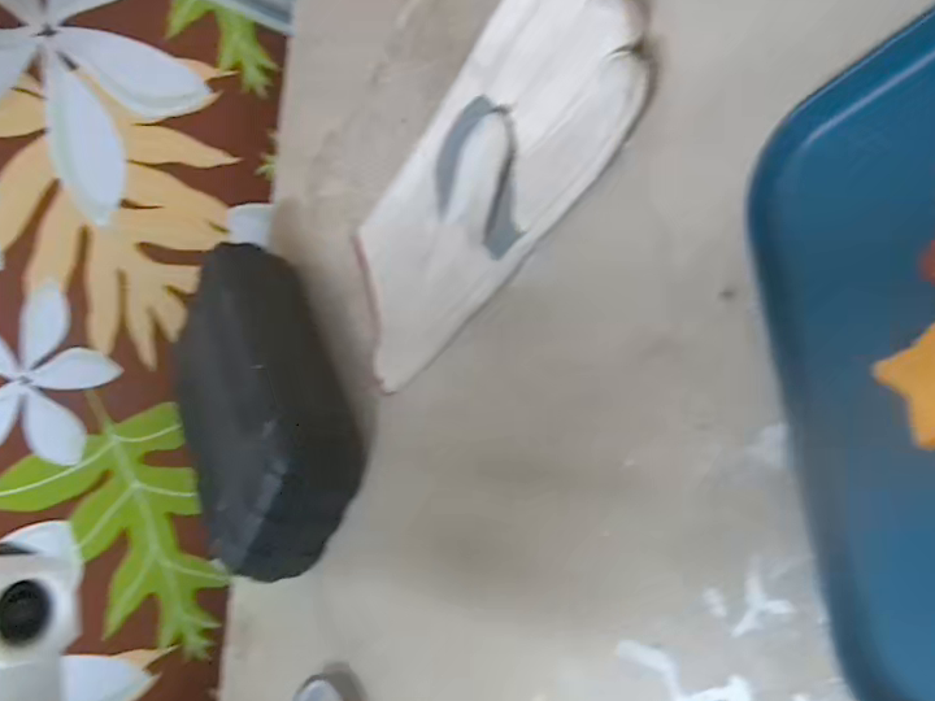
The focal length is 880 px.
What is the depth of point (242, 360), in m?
0.62
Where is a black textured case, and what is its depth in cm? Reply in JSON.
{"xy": [272, 432], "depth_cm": 57.0}
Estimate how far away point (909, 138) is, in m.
0.30
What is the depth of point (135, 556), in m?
0.78
